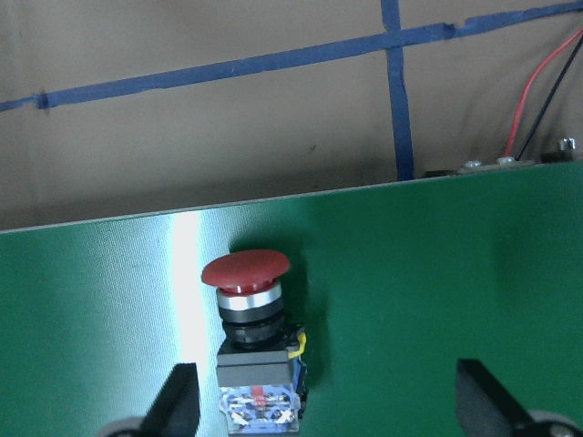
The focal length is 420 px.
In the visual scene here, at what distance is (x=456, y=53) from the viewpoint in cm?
25.0

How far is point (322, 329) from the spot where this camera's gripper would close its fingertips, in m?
0.047

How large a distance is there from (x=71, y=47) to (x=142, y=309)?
18.9cm

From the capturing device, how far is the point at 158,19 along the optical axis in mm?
274

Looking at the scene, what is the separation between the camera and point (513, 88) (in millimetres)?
248

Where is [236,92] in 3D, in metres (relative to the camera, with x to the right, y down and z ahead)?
(-0.037, -0.081, 0.272)

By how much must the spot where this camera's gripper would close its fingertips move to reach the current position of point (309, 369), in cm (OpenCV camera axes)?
(-0.4, 1.7, 5.0)

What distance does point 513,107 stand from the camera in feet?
0.818

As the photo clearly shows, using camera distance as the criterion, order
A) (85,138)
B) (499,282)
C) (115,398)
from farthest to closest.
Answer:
(85,138), (115,398), (499,282)

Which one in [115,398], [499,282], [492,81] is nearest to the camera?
[499,282]

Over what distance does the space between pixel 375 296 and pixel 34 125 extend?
10.21 inches

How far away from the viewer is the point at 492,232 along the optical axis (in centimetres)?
19.1

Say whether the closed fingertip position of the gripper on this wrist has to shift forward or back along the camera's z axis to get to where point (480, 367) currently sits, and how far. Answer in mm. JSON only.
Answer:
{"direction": "back", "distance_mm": 24}

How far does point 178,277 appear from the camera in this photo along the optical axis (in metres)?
0.215

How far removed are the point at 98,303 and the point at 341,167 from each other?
0.522 feet

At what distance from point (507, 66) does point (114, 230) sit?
23.9cm

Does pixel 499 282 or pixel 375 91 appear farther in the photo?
pixel 375 91

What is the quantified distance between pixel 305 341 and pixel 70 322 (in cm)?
12.7

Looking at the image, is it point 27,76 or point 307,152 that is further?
point 27,76

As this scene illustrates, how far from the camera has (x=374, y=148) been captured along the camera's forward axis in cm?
26.3

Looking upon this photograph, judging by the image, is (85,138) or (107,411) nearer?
(107,411)

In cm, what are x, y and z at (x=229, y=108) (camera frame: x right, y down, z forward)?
(-4.1, -7.1, 27.3)

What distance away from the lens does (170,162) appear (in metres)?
0.282

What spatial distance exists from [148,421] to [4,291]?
6.71 inches

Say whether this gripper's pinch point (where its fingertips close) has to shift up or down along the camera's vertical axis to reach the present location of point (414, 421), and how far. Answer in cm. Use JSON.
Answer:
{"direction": "down", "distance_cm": 4.0}

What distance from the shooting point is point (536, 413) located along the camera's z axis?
18.8 centimetres

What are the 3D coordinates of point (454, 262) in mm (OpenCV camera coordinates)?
(74, 20, 195)
